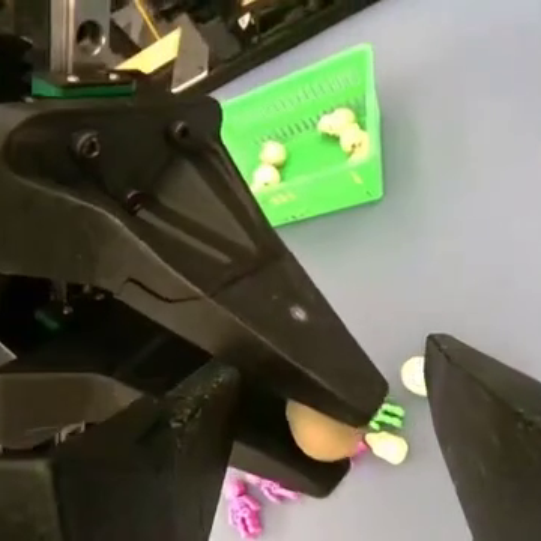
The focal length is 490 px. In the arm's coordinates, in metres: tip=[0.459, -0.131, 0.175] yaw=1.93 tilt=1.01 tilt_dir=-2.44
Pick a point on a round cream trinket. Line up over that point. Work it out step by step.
Round cream trinket: at (317, 433)
Spot straight below the gripper: (322, 360)
Offset right in the picture ≈ 0.003 m
Offset up in the picture ≈ -0.019 m
Picture right, in the arm's axes = (cos(yaw), sin(yaw)) = (cos(1.93), sin(1.93)) = (-0.352, 0.936)
Picture up, in the arm's axes = (-sin(yaw), cos(yaw)) = (-0.936, -0.352)
Move = offset right × picture right + offset up × picture up = 0.003 × (-0.352, 0.936) + (-0.019) × (-0.936, -0.352) = (0.017, 0.009) m
New position = tip + move = (0.459, -0.131) + (0.017, 0.009) = (0.476, -0.122) m
Distance to move = √(0.017² + 0.009²) = 0.019 m
Lined up already (within 0.02 m)? 0.019 < 0.02, so yes
